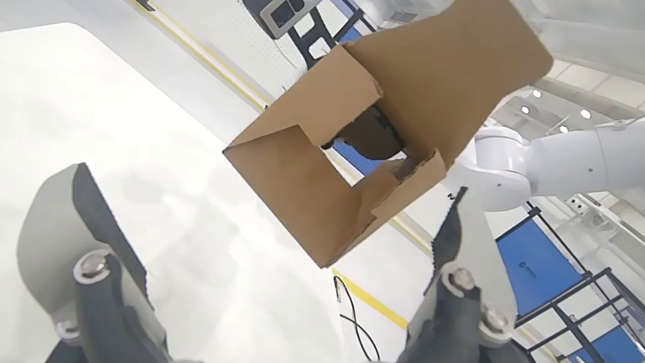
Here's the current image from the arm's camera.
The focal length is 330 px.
> wondering how long the cardboard at x=437, y=75 is
Report lengths in cm.
~13 centimetres
> Edge to edge, how wide is the cardboard at x=437, y=75? Report lengths in cm.
~8 centimetres
> Camera distance of the cardboard at x=437, y=75? Report lengths in cm.
~13 centimetres
